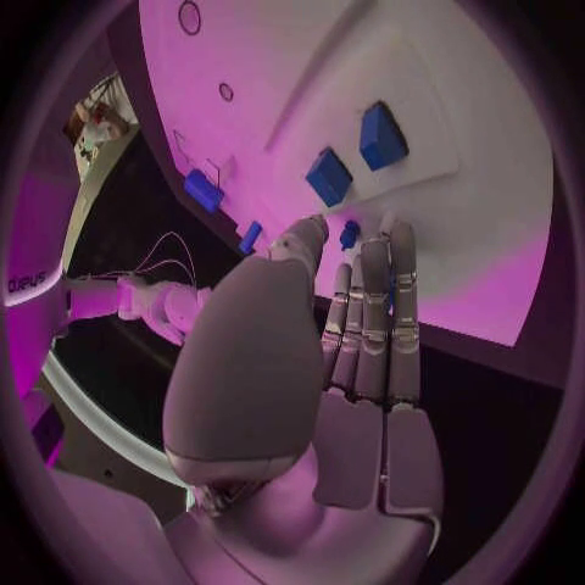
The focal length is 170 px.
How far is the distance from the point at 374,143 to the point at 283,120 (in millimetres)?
64

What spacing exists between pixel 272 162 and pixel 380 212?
0.09 metres

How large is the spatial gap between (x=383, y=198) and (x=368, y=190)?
1.0 cm

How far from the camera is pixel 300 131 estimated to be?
3.18 inches

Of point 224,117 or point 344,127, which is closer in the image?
point 344,127

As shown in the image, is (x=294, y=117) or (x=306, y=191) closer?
(x=294, y=117)

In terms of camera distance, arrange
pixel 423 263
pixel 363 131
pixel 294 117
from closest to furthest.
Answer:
pixel 363 131 → pixel 294 117 → pixel 423 263

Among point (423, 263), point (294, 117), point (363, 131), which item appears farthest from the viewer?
point (423, 263)

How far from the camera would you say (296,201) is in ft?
0.47

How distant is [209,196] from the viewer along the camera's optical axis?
20.6 cm

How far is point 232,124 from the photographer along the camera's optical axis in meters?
0.10

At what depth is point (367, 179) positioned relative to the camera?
0.08 metres

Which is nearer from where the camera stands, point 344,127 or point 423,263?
point 344,127

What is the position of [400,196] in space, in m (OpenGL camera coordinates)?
(0.060, 0.044, -0.078)

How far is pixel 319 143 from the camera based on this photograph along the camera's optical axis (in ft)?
0.26

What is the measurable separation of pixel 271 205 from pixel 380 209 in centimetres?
11.9

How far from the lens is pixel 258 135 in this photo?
98 mm

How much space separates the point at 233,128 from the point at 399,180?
0.401 ft

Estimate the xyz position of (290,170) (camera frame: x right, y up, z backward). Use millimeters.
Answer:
(-3, 75, -114)

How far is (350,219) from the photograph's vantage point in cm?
12.1

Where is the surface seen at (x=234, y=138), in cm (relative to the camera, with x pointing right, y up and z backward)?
(-5.1, 10.5, -11.3)

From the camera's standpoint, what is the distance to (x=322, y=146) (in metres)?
0.08

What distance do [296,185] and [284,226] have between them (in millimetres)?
72
